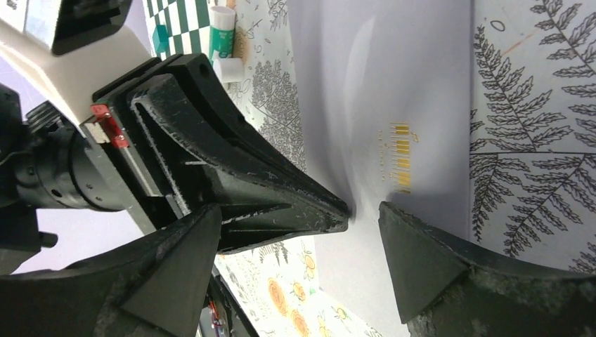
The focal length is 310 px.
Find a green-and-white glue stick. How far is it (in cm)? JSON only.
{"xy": [222, 17], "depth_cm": 24.0}
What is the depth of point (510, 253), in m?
0.109
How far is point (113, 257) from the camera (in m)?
0.082
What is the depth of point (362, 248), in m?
0.179
